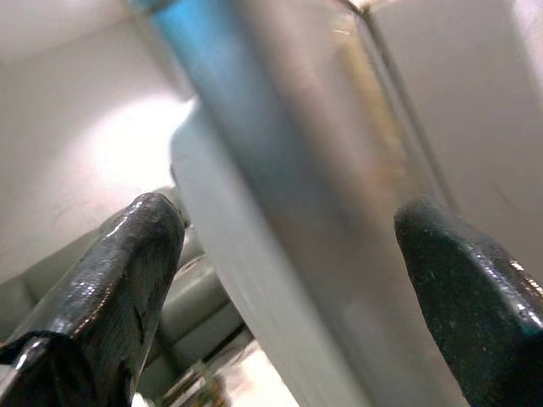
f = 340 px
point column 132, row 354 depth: 6.5 cm.
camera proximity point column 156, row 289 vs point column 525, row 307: Point column 525, row 307.
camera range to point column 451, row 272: 7.0 cm.
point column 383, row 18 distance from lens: 52.6 cm.
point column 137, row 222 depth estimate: 7.8 cm.
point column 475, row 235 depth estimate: 7.1 cm.
